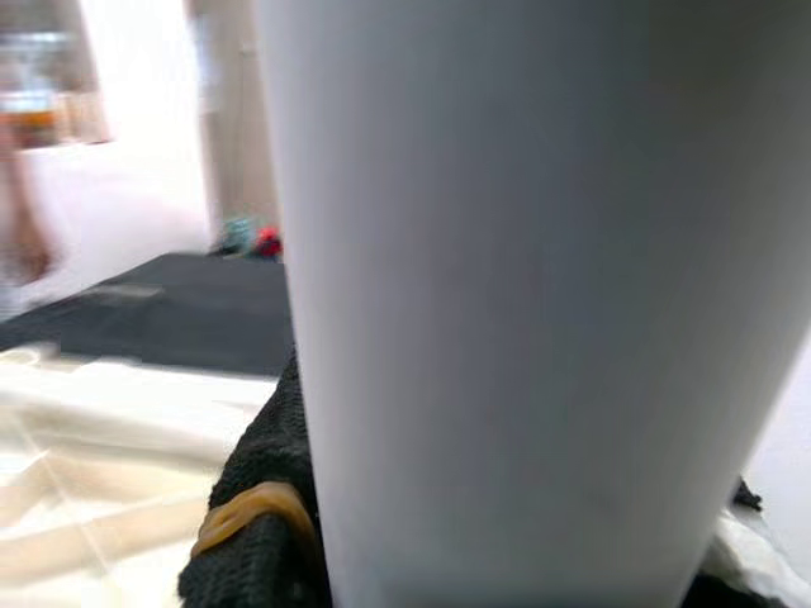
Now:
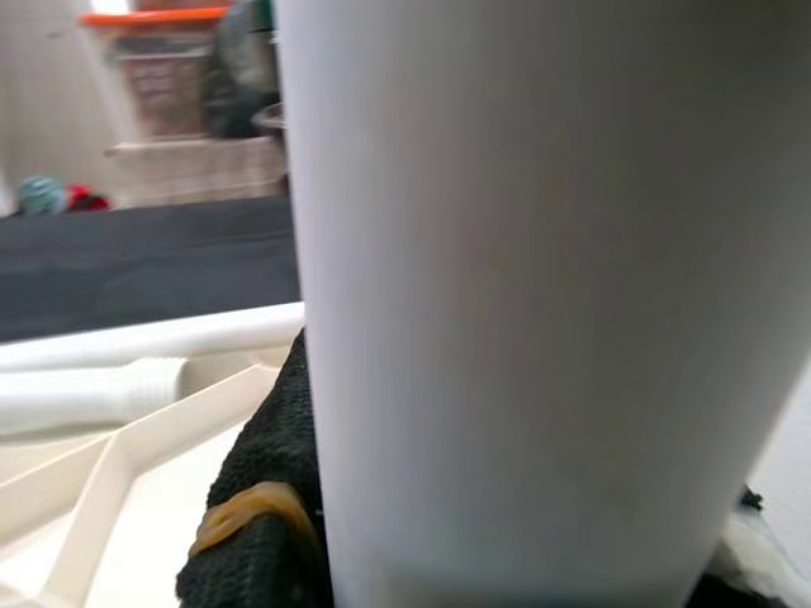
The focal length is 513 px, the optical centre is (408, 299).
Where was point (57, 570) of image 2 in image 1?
out of view
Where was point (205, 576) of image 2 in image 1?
on the gripper
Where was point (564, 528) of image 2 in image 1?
out of view
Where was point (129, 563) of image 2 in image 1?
out of view
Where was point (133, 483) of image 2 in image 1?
hidden
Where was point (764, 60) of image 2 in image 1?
out of view
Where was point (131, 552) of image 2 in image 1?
out of view
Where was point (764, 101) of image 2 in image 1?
out of view
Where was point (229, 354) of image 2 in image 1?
hidden
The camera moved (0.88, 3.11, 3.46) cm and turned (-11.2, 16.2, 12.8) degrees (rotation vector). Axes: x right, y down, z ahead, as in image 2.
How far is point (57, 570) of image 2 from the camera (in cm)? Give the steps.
Same point in image 1: out of view, so can't triangulate
Depth by eye ≈ 22.1 cm
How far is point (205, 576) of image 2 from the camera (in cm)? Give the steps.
Same point in image 1: it moves with the camera, so can't triangulate
Depth by eye ≈ 6.3 cm
